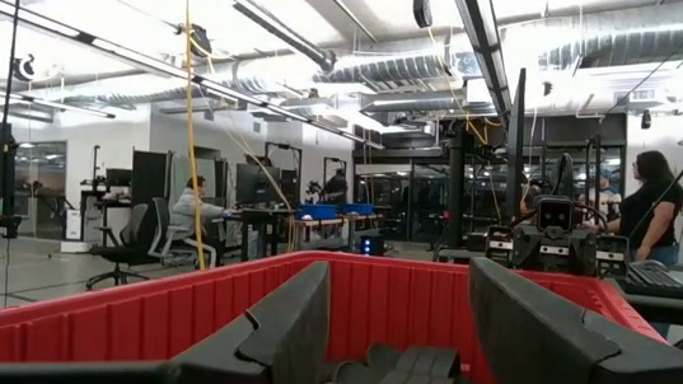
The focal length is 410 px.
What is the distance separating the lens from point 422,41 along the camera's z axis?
4.17 metres

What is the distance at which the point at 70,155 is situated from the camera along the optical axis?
5.57 metres

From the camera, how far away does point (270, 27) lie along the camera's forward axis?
149.46 inches

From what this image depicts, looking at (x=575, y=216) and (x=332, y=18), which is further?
(x=332, y=18)

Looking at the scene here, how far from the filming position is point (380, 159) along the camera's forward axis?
5938 mm

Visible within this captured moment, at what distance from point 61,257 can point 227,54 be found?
3280mm

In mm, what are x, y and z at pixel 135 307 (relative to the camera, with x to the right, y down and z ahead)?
(-186, 104, 376)

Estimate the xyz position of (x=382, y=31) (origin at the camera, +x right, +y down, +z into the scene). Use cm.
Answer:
(41.7, -163.0, 418.5)

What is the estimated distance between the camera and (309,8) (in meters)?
3.87

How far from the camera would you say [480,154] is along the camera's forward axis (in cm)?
140.2

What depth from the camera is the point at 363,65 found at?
4414 mm

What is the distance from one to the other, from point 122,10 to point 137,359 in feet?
13.79

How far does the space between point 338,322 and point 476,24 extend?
2.61m

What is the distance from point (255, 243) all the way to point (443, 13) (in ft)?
10.21

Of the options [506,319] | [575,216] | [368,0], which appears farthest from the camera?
[368,0]

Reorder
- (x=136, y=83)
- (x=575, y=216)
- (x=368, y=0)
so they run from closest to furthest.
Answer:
(x=575, y=216) < (x=368, y=0) < (x=136, y=83)

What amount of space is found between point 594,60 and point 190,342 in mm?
4445

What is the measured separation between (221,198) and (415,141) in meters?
2.78

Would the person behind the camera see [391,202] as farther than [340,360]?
Yes

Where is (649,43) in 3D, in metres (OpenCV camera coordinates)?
(2.689, -1.295, 3.476)

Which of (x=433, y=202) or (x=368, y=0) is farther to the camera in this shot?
(x=433, y=202)

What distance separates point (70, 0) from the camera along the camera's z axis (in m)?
3.55

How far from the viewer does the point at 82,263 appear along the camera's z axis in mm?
4988
